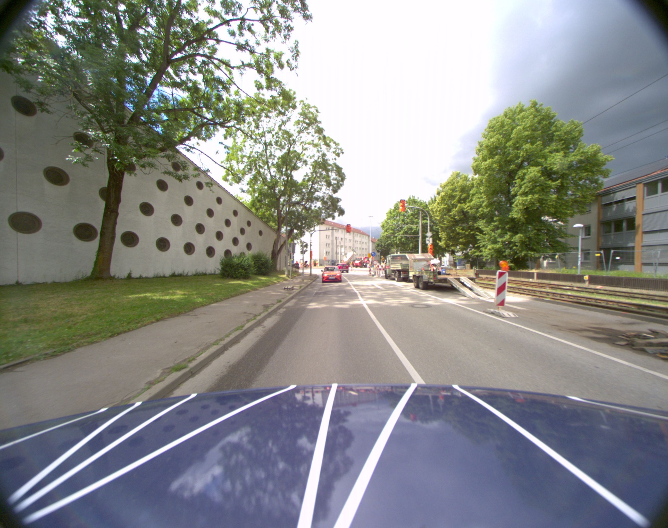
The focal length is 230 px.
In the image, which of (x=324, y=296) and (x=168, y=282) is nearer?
(x=324, y=296)

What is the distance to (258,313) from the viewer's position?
769 centimetres

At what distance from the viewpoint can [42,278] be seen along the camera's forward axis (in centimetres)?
1109

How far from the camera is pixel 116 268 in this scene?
13.8 meters

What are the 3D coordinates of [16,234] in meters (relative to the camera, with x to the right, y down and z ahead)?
(-14.03, -1.42, 10.33)

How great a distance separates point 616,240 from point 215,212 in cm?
3625

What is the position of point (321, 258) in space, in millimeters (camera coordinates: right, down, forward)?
(-4397, -2656, 75031)

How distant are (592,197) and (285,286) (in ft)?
92.6

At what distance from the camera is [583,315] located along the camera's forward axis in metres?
6.89

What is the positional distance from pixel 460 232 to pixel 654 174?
1667cm

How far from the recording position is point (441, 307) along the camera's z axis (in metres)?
8.58

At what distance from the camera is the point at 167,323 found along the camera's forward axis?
20.5 feet

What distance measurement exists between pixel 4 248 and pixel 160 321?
414 inches

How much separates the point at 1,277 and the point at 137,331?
10.8 meters

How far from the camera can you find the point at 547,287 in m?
14.1

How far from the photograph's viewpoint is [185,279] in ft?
53.2

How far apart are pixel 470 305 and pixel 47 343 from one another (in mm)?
11188

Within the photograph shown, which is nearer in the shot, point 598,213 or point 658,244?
point 658,244

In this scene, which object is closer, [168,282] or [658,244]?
[168,282]

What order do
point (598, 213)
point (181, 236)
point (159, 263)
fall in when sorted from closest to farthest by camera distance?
point (159, 263) < point (181, 236) < point (598, 213)

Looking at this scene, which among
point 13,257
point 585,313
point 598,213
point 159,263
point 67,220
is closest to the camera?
point 585,313

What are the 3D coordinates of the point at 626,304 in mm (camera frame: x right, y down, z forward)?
(11410, 1467, 9197)

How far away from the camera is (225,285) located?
13881 mm
